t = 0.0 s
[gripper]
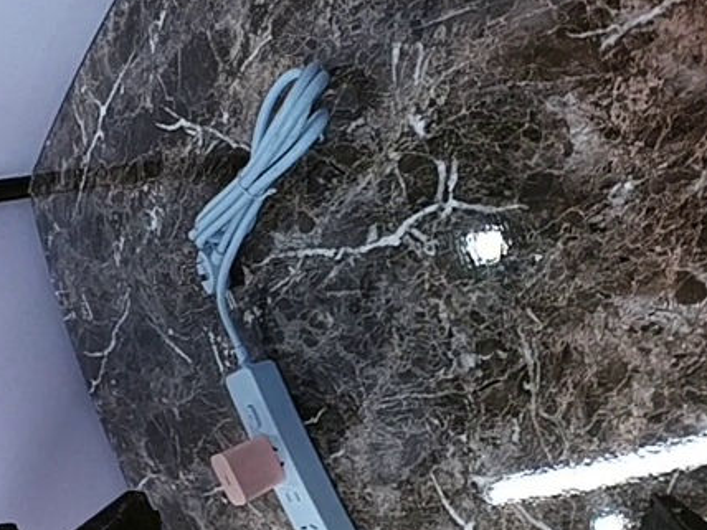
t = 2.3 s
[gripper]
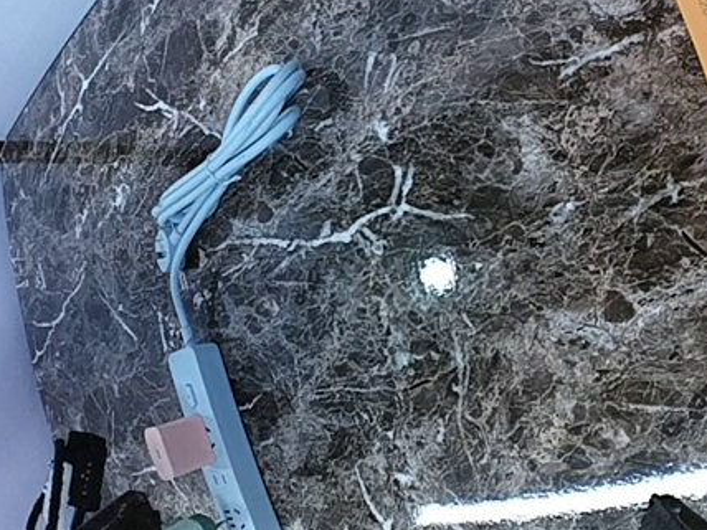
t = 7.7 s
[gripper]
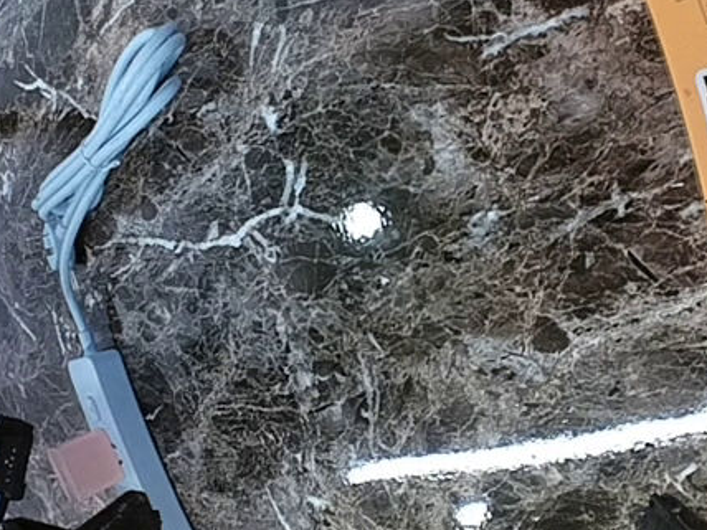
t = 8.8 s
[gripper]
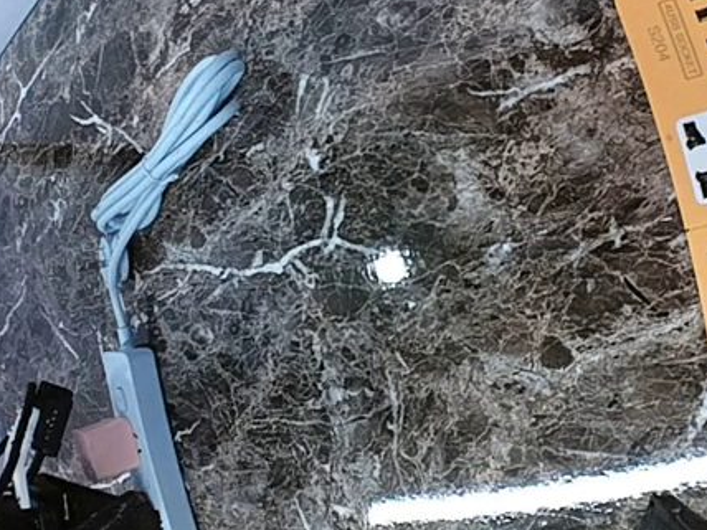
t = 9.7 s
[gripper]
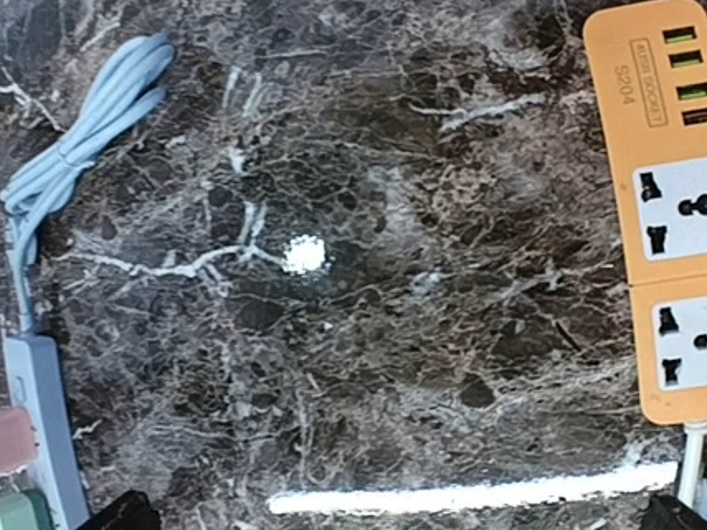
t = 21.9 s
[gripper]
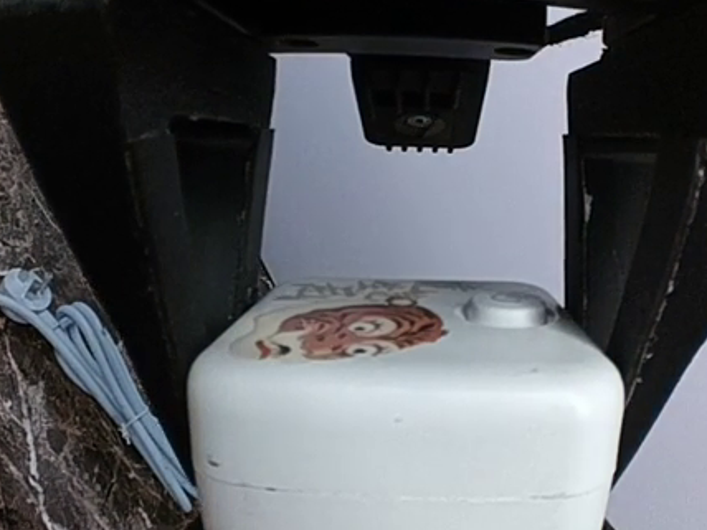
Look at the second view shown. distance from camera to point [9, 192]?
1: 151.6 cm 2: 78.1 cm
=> 2
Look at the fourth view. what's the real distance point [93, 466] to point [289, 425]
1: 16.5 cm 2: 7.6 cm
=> 1
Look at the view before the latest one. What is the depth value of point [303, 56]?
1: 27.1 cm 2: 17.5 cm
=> 1
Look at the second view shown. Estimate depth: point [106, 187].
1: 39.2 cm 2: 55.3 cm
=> 2
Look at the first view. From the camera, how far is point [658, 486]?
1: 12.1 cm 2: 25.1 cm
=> 2
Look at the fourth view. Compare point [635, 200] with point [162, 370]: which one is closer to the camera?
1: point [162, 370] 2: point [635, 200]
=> 2
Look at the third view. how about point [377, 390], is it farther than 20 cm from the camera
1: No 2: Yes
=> 2
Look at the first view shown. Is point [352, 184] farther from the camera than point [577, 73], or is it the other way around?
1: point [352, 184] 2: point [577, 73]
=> 1
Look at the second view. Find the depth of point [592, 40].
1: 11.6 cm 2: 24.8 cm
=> 2
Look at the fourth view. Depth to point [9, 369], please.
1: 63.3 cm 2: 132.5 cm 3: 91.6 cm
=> 1
